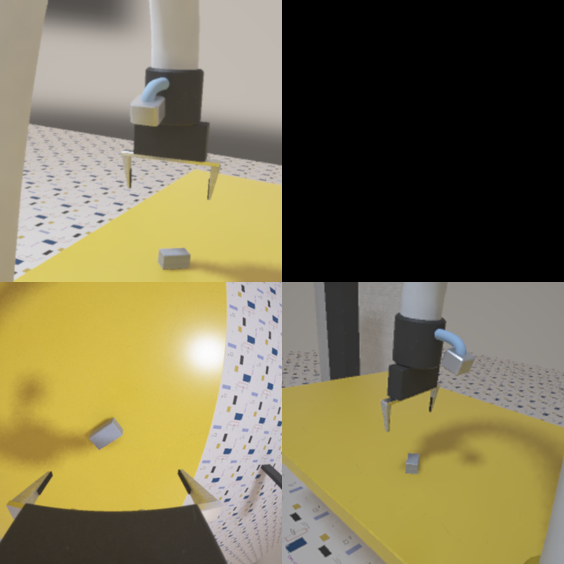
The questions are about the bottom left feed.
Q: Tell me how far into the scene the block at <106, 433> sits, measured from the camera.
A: 0.195 m
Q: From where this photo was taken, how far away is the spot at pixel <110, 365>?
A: 0.187 m
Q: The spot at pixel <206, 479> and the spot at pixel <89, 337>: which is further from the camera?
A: the spot at pixel <206, 479>
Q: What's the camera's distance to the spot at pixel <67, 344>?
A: 0.172 m
